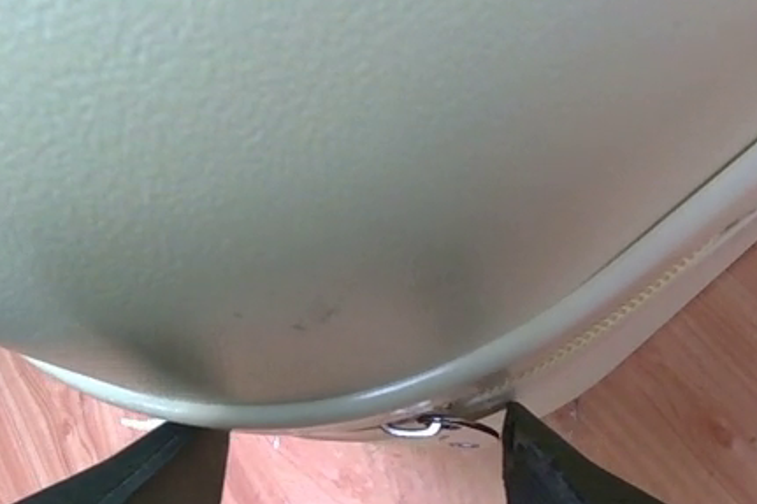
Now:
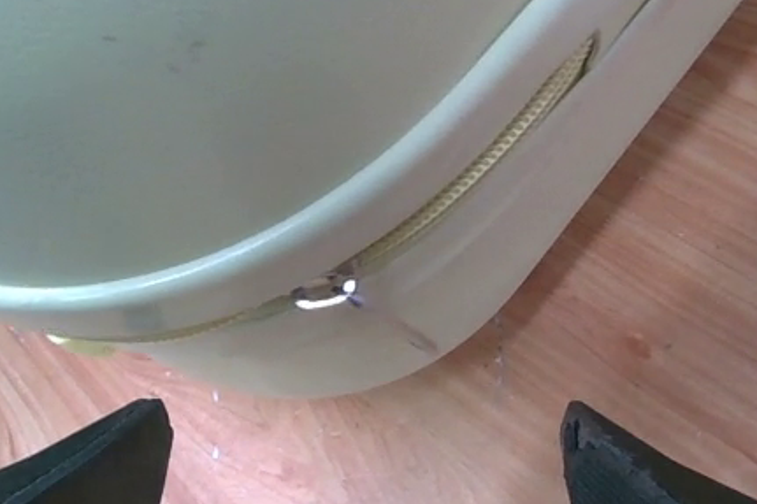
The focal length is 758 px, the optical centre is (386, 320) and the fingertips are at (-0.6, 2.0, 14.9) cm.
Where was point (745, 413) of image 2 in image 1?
out of view
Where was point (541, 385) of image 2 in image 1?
[610, 448]
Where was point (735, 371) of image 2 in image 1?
out of view
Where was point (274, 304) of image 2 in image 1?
[368, 428]
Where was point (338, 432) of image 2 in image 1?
[399, 451]
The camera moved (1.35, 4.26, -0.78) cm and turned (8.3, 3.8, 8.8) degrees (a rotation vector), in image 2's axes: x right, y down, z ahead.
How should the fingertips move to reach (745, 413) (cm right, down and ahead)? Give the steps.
Same point in image 1: out of view, so can't triangulate
Depth by eye ≈ 21.1 cm
Right of the camera = (x - centre x) × depth / focal length = (745 - 386) × 21.1 / 758 = 10.0 cm
Down from the camera = (y - centre y) × depth / focal length = (413 - 320) × 21.1 / 758 = 2.6 cm
From the fingertips = (right, down, depth) - fingertips = (10.0, 2.6, 21.1) - (-0.6, 2.0, 14.9) = (10.6, 0.6, 6.2) cm
If I closed now, would that point be between the fingertips? no
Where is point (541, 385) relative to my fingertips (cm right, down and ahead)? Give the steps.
Same point in image 1: (610, 448)
Lens distortion: small
With the camera's turn undone = (610, 448) rotated by (-8.3, -3.8, -8.8) degrees = (588, 528)
Disparity in y = 528 - 385 = 143 px
Pixels from centre = 528 - 320 = 208 px
Depth = (focal length × move down - pixels from centre × move ahead) / disparity = (758 × 4.26 - 208 × (-0.78)) / 143 = (3229.08 - (-162.24)) / 143 = 3391.32 / 143 = 23.7 cm
Right of the camera = (x - centre x) × depth / focal length = (541 - 386) × 23.7 / 758 = 4.8 cm
Down from the camera = (y - centre y) × depth / focal length = (385 - 320) × 23.7 / 758 = 2.0 cm
From the fingertips = (right, down, depth) - fingertips = (4.8, 2.0, 23.7) - (-0.6, 2.0, 14.9) = (5.4, 0.0, 8.8) cm
If I closed now, would that point be between the fingertips? no
